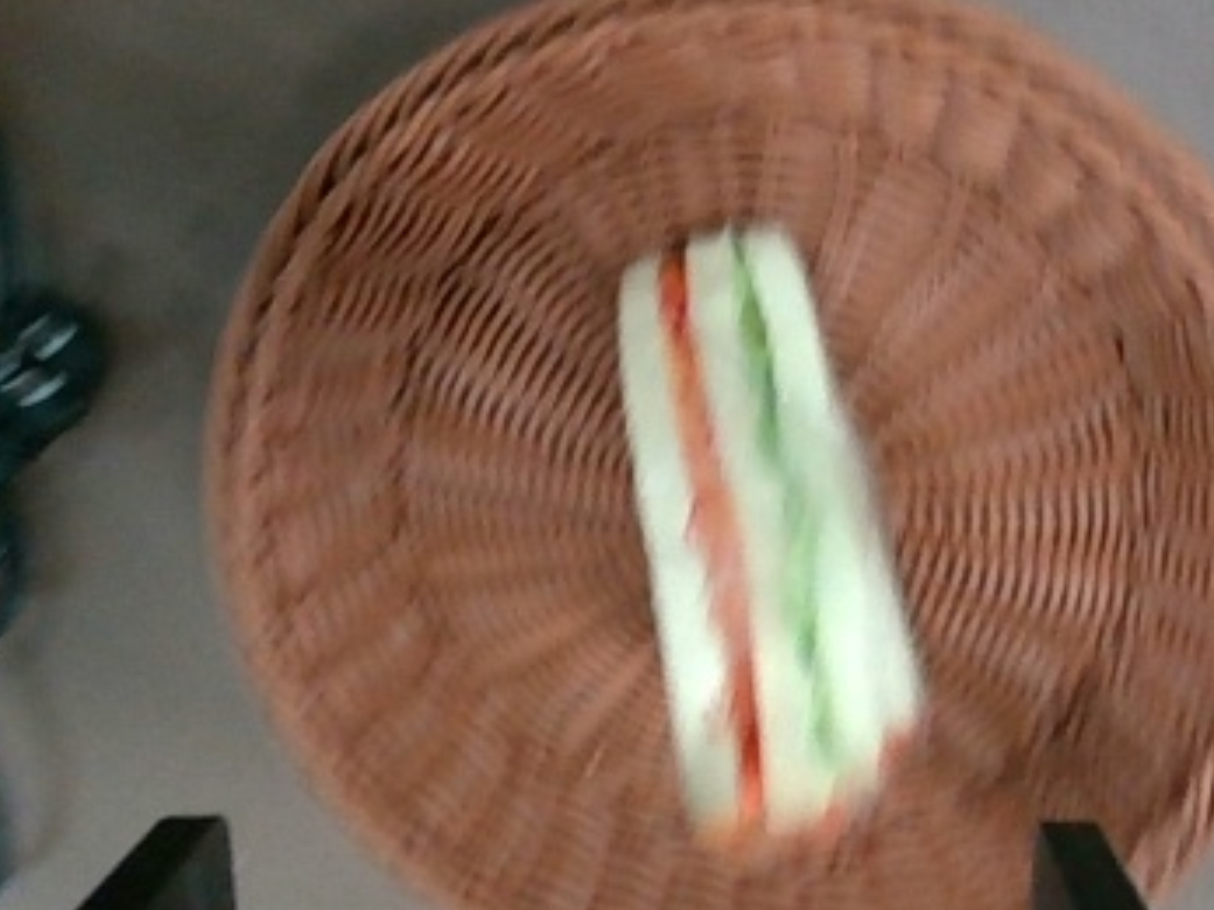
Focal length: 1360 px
To keep a napkin apart from the basket near (404, 215), which side of the photo, left or right, should it be placed on?
[A] right
[B] left
Answer:
[A]
Where should a robot be, left or right of the basket near (404, 215), to push it away from the side edge of the picture it's nearest?
[A] left
[B] right
Answer:
[A]
